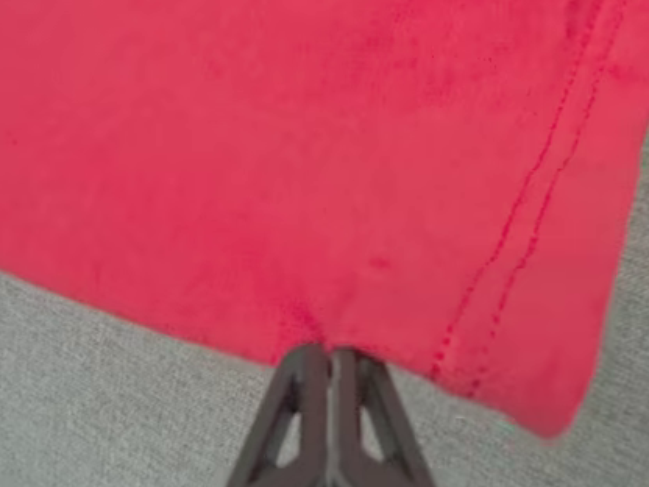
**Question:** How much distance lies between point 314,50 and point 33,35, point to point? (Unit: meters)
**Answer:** approx 0.073 m

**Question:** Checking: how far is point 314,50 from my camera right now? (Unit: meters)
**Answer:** I'd estimate 0.179 m.

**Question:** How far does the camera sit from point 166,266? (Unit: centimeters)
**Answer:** The depth is 17.7 cm.

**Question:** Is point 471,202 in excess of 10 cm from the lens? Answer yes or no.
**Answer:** Yes

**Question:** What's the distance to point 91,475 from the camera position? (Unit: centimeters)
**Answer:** That's 21.0 cm.

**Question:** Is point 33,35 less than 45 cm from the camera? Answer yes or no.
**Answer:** Yes

